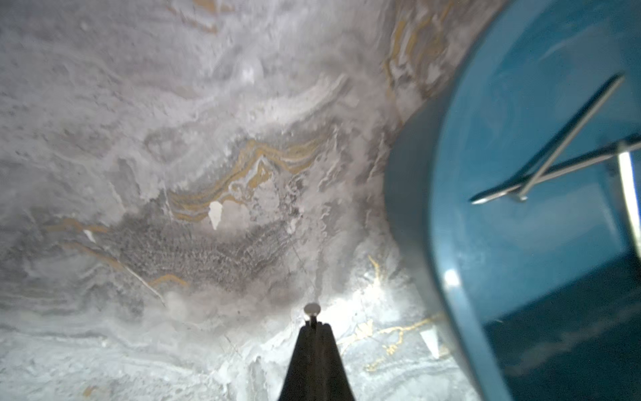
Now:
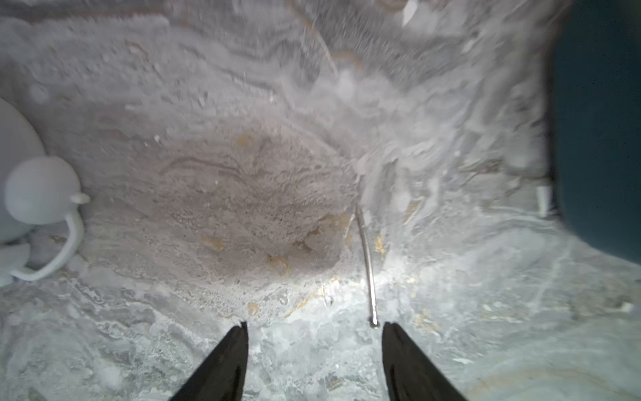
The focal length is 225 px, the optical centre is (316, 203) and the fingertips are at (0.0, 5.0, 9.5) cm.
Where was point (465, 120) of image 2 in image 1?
[316, 296]
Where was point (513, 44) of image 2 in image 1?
[340, 208]
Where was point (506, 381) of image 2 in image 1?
out of view
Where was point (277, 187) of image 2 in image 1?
out of view
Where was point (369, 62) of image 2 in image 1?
[192, 276]
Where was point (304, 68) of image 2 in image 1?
[126, 304]
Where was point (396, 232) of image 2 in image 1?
out of view
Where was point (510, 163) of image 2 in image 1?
[380, 321]
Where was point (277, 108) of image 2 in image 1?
[114, 351]
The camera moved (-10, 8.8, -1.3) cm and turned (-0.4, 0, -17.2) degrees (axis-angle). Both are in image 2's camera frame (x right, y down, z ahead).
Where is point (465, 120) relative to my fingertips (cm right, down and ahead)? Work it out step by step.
Match in image 1: (316, 296)
Lens distortion: small
Corrected for the turn = (316, 296) rotated by (0.4, 0, 17.2) degrees = (289, 290)
Disparity in x = 289 − 465 = -176 px
Pixels from centre = 289 − 316 = -27 px
Depth = (focal length × move right − pixels from centre × move ahead) ÷ disparity = (225 × (-10) − (-27) × (-1.3)) ÷ (-176) = (-2250 − 35.1) ÷ (-176) = -2285.1 ÷ (-176) = 13.0 cm
Right of the camera ≈ 8.7 cm
Down from the camera ≈ -4.5 cm
From the fingertips = (right, down, depth) − fingertips = (8.7, -4.5, 13.0) − (0.0, 5.0, 9.5) = (8.7, -9.5, 3.5) cm
Between the fingers? no
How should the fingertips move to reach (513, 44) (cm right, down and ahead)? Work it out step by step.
Match in image 1: (340, 208)
Lens distortion: small
Corrected for the turn = (340, 208) rotated by (0.4, 0, 17.2) degrees = (338, 213)
Disparity in x = 338 − 513 = -175 px
Pixels from centre = 338 − 316 = 22 px
Depth = (focal length × move right − pixels from centre × move ahead) ÷ disparity = (225 × (-10) − 22 × (-1.3)) ÷ (-175) = (-2250 − (-28.6)) ÷ (-175) = -2221.4 ÷ (-175) = 12.7 cm
Right of the camera ≈ 11.2 cm
Down from the camera ≈ -8.4 cm
From the fingertips = (right, down, depth) − fingertips = (11.2, -8.4, 12.7) − (0.0, 5.0, 9.5) = (11.2, -13.4, 3.2) cm
Between the fingers? no
